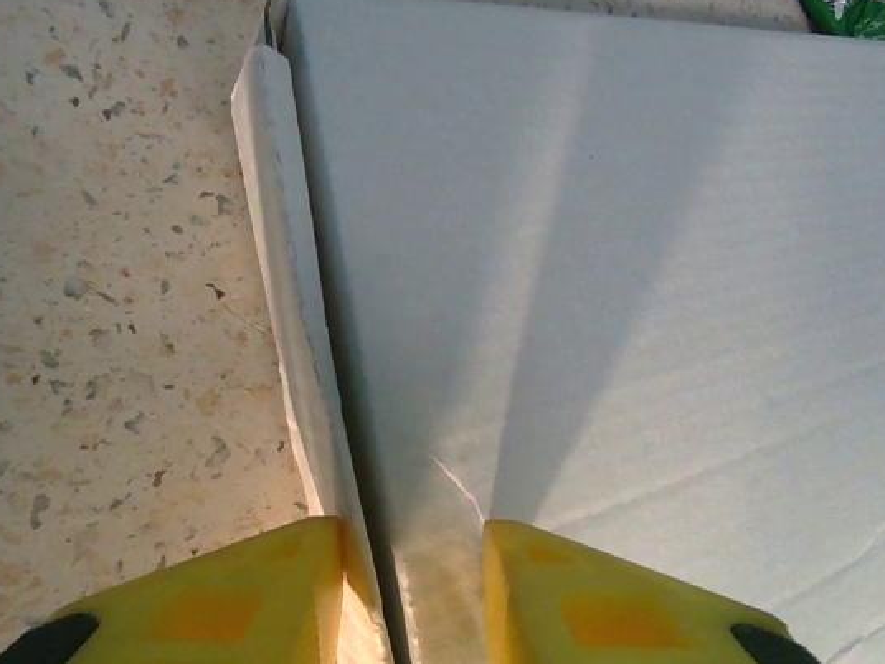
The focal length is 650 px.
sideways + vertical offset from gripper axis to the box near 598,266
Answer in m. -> The gripper should go 0.033 meters to the right and 0.029 meters up.
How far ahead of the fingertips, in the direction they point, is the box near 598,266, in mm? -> I'd say 40 millimeters.
